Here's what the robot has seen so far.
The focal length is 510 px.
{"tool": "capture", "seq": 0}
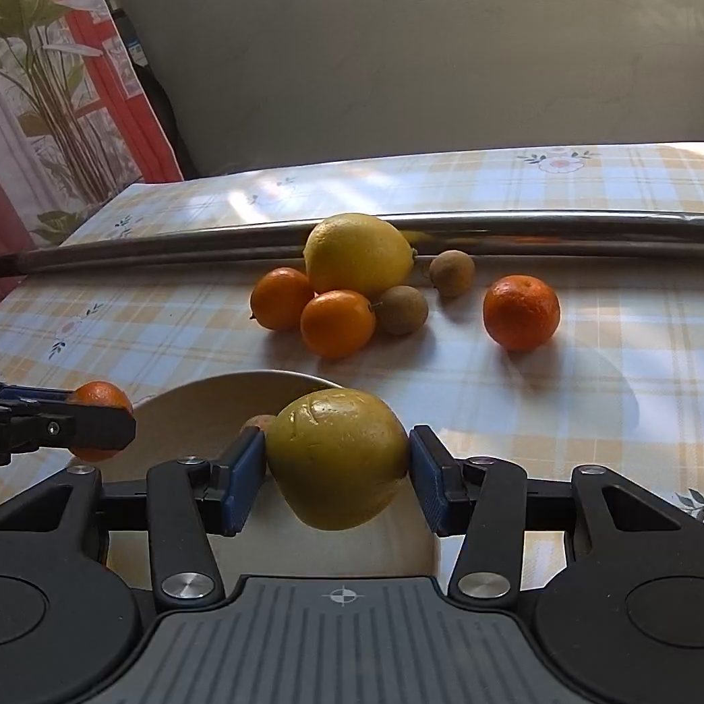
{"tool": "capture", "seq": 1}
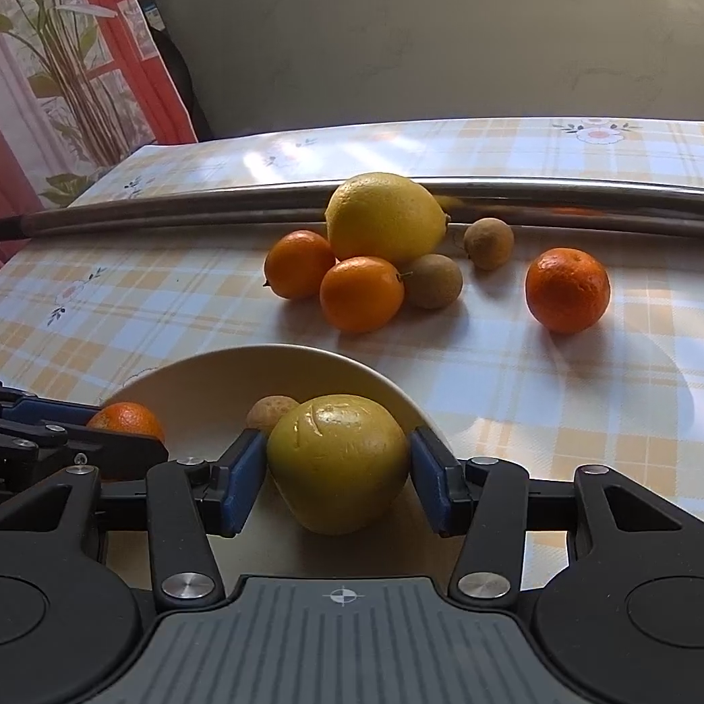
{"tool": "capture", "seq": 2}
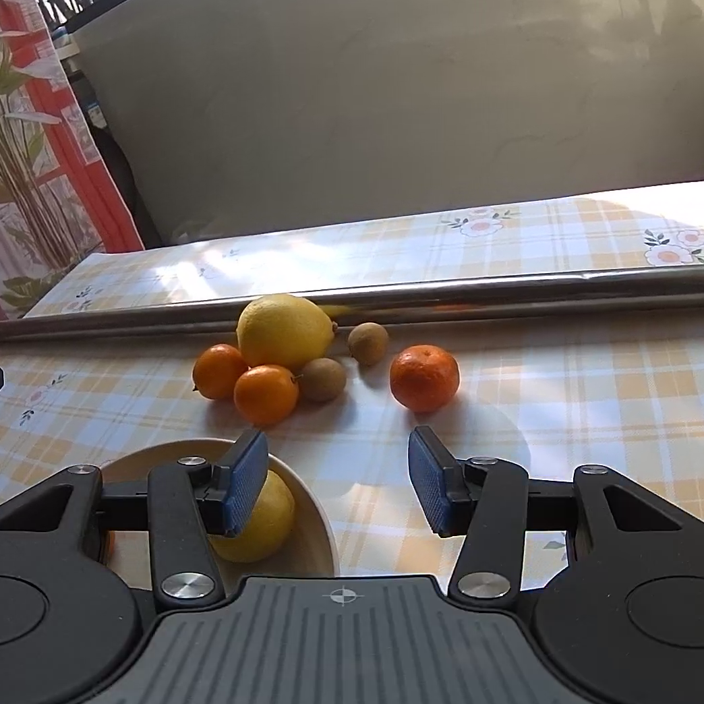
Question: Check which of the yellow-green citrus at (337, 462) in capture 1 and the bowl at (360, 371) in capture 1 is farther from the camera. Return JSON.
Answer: {"estimate": "bowl"}

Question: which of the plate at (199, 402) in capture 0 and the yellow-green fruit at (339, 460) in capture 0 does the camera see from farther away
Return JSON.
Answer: {"estimate": "plate"}

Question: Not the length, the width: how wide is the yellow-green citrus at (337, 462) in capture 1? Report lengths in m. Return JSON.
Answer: {"estimate_m": 0.037}

